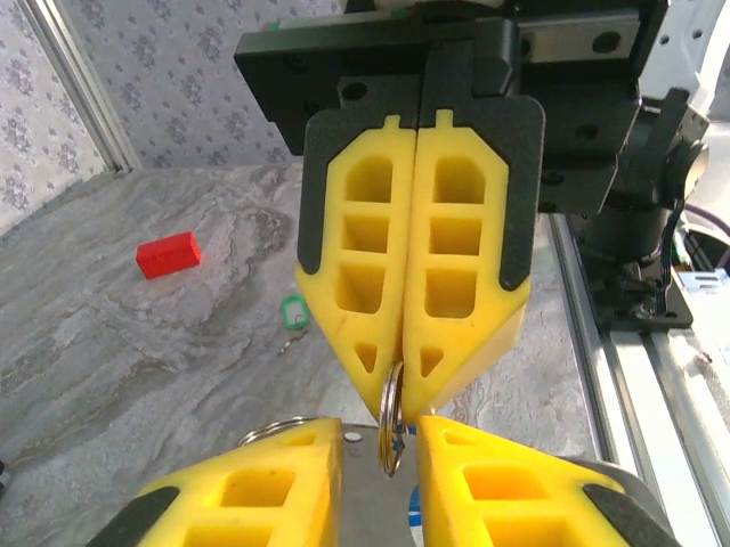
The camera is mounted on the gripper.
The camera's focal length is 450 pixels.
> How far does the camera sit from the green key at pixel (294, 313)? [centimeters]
Approximately 41.4 cm.
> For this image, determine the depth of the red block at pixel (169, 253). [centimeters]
That's 48.4 cm.
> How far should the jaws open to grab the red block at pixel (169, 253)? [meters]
I'd put it at 0.039 m.
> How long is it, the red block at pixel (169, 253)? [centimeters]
6.5 cm or so.
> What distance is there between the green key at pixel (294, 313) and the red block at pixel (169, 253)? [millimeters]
It's about 175 mm.
